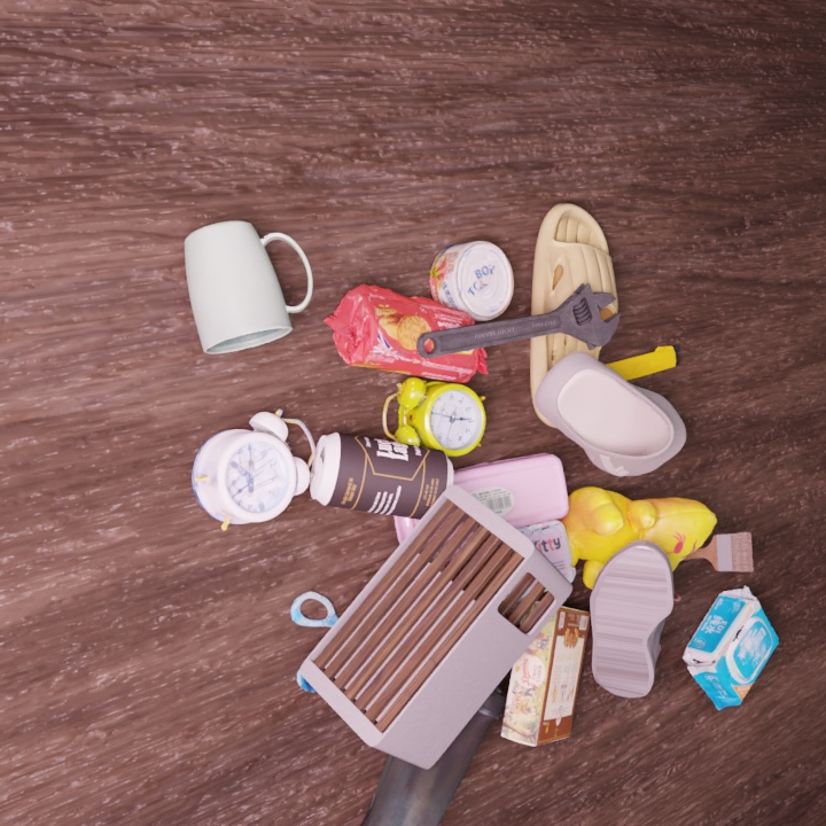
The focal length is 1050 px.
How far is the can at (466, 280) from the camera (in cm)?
112.8
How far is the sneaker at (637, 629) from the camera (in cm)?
121.5
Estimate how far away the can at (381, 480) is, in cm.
102.8
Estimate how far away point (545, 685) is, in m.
1.133
